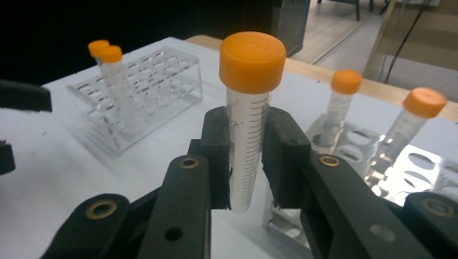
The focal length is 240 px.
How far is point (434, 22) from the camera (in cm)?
112.1
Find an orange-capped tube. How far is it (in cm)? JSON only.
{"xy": [252, 51], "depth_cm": 7.0}
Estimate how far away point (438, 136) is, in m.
0.308
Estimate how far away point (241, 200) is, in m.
0.123
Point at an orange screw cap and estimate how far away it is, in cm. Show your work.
Position in the image: (347, 78)
Edge pixels: (333, 77), (359, 85)
Apparent span = sqrt((359 - 333)**2 + (85 - 77)**2) = 27 px
Physical span ~ 1.9 cm
Distance from the camera = focal length * physical span / apparent span = 240 * 1.9 / 27 = 16.9 cm
